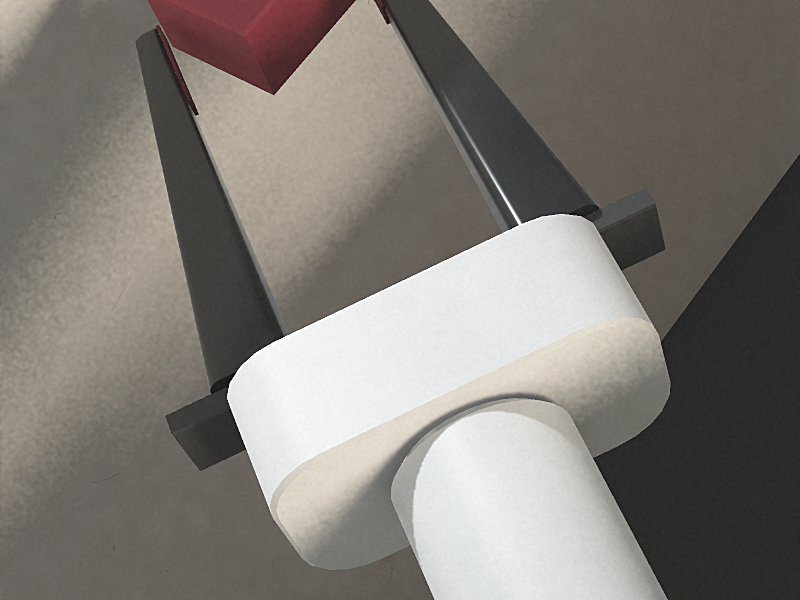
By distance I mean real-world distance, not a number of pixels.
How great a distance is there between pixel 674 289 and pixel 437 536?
1.169 metres

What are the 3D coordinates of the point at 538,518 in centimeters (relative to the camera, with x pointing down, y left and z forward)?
(4.3, -2.7, 35.0)

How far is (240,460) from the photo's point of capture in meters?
0.829

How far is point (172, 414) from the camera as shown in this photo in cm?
39.9

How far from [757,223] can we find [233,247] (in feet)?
4.192

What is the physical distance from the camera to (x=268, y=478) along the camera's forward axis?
371 millimetres

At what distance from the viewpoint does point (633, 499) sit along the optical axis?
1.496m

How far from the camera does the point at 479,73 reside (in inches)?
16.95

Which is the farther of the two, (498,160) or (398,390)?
(498,160)

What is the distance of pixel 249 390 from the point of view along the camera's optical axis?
38.0 centimetres

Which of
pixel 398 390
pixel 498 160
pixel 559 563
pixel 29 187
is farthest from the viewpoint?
pixel 29 187

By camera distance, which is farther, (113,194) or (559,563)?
(113,194)

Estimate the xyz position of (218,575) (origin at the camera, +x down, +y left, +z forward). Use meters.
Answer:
(0.139, 0.091, 0.887)

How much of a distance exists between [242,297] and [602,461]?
3.720 feet

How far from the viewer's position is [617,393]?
387 millimetres

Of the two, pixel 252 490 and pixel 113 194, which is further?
pixel 252 490

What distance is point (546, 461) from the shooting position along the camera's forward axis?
35.9cm

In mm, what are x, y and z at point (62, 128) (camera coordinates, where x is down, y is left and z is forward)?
(-53, 105, 546)

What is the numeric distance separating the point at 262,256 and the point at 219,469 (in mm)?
130

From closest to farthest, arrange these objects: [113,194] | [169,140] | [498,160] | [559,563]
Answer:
[559,563] → [498,160] → [169,140] → [113,194]

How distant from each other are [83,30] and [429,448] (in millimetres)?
221

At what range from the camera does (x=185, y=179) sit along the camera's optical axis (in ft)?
1.433

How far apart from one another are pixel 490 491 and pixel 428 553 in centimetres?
2.0
